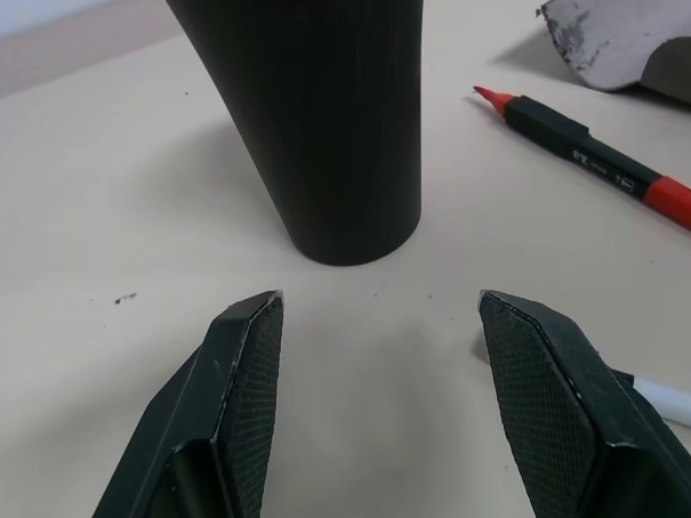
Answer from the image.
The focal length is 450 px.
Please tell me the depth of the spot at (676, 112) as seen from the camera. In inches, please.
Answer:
8.0 in
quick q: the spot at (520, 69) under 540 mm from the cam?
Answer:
yes
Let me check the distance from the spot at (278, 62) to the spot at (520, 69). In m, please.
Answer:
0.180 m
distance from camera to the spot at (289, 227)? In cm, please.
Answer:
18.0 cm
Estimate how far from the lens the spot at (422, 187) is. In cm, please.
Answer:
18.3 cm
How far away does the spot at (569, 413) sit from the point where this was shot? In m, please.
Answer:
0.063 m
